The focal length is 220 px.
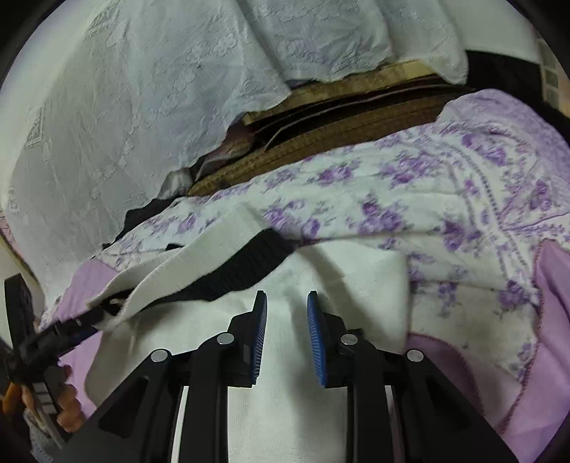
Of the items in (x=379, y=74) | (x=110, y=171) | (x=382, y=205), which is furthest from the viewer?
(x=110, y=171)

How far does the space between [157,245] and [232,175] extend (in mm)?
216

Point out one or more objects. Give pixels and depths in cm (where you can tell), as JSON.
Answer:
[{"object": "purple-flowered sheet", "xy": [409, 185], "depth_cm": 17.2}, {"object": "white lace cover", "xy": [141, 88]}]

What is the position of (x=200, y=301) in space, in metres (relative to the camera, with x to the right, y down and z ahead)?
(-0.080, 0.055, 0.187)

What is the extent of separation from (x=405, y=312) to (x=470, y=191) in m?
0.134

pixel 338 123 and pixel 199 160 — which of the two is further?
pixel 199 160

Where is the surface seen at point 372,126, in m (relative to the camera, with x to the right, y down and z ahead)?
(0.170, -0.231, 0.370)

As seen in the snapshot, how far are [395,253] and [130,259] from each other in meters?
0.476

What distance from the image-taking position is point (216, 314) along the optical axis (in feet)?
0.557

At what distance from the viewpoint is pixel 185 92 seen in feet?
1.048

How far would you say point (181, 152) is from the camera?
1.351 ft

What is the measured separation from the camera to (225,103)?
0.342m

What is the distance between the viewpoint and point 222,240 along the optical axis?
188 mm

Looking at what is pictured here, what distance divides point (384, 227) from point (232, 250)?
0.129 m

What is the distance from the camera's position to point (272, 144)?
16.26 inches

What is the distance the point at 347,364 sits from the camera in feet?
0.234

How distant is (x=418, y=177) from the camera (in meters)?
0.173

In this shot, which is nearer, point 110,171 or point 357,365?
point 357,365
